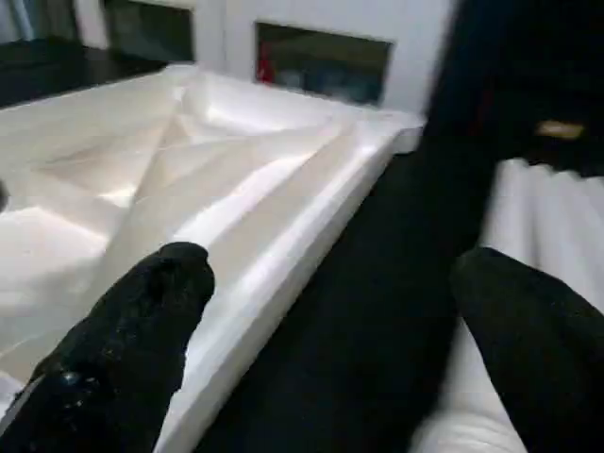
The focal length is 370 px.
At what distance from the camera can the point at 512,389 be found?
0.247 ft

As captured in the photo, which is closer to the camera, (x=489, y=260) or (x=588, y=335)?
(x=588, y=335)

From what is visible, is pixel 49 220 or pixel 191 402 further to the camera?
pixel 49 220

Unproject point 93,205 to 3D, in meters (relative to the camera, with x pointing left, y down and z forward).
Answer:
(0.176, -0.020, 0.313)

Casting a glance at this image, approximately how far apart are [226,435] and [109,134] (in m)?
0.413

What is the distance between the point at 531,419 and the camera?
71 millimetres

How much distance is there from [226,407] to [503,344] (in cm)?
16.7

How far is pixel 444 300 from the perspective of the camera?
29.6cm

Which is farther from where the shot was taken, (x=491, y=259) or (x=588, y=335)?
(x=491, y=259)

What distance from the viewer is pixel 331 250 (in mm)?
334

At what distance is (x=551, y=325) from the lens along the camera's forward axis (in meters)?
0.068

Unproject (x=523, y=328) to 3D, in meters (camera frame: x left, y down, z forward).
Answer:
(-0.043, 0.020, 0.073)

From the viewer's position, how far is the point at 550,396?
2.59 inches

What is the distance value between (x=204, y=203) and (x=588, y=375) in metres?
0.341

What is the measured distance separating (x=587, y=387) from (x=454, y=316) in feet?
0.766

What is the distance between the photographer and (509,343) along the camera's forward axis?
7.6cm

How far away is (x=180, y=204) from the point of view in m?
0.345
